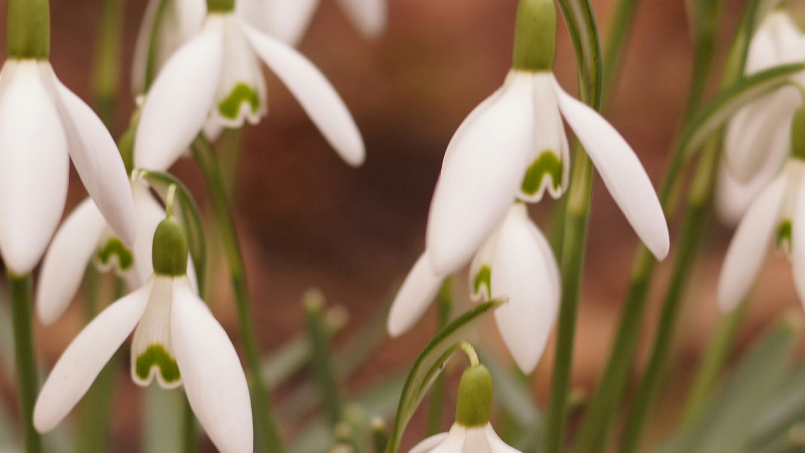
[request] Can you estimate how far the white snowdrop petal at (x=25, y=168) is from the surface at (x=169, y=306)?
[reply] 2.1 centimetres
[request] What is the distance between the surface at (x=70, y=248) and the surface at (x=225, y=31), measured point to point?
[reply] 2.9 centimetres
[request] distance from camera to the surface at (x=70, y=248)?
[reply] 16.4 centimetres
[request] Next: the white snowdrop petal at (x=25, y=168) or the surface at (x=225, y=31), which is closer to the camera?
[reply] the white snowdrop petal at (x=25, y=168)
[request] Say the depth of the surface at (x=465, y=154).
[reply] 13.5 centimetres
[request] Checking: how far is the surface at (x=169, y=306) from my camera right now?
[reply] 14.2 centimetres
